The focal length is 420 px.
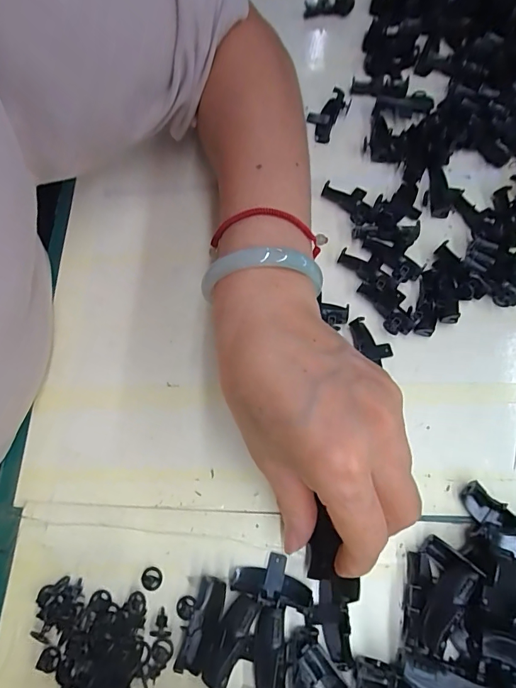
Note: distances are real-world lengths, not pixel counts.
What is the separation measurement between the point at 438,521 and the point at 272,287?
0.510 ft

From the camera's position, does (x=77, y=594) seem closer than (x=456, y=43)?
Yes

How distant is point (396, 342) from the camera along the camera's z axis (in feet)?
0.84

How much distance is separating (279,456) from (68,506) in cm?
13.9

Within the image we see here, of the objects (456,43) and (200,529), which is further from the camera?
(456,43)

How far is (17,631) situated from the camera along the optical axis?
21.4cm

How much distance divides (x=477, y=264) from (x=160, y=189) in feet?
0.72

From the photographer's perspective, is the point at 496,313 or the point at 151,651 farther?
the point at 496,313

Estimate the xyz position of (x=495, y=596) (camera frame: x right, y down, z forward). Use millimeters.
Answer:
(112, 119, 196)

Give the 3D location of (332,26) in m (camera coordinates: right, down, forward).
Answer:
(0.063, -0.267, 0.350)

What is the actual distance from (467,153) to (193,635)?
0.34 meters

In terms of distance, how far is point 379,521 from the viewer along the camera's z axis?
162 millimetres

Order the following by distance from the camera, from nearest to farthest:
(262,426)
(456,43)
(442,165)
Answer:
1. (262,426)
2. (442,165)
3. (456,43)

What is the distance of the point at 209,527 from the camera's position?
0.745 feet

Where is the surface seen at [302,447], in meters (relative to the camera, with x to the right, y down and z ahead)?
(0.017, 0.038, 0.155)

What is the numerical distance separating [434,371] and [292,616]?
0.511 ft

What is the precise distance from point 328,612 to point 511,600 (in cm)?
8.5

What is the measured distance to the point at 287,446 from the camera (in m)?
0.16

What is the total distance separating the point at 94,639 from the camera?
205mm

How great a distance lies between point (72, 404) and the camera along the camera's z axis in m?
0.25

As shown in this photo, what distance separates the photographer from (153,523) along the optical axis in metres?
0.23

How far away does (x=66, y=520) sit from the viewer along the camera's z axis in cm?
23.1

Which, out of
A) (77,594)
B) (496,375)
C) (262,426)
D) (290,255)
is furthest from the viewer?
(496,375)
